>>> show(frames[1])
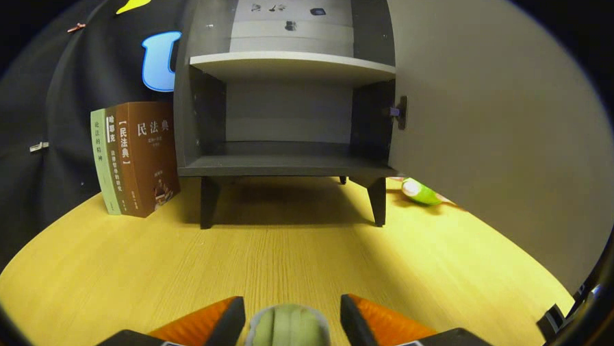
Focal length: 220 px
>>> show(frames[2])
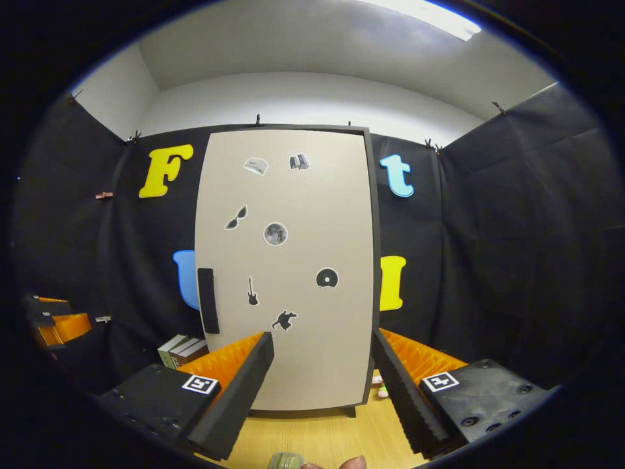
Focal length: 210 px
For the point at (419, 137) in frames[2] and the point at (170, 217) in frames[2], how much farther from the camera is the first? 314 mm more distance.
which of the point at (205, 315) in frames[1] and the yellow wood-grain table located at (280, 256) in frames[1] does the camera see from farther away It would be the yellow wood-grain table located at (280, 256) in frames[1].
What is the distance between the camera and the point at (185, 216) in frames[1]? It's 398 mm away.
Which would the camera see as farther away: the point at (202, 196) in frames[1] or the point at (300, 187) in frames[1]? The point at (300, 187) in frames[1], I'd say.
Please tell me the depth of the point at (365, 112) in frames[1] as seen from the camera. Roughly 488 mm.
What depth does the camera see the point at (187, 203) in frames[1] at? Its depth is about 463 mm.
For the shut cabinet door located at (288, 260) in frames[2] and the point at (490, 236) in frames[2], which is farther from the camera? It would be the point at (490, 236) in frames[2].
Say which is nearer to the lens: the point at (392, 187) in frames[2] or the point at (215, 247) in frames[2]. The point at (215, 247) in frames[2] sits closer.
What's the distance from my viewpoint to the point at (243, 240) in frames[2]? 395 mm, roughly.
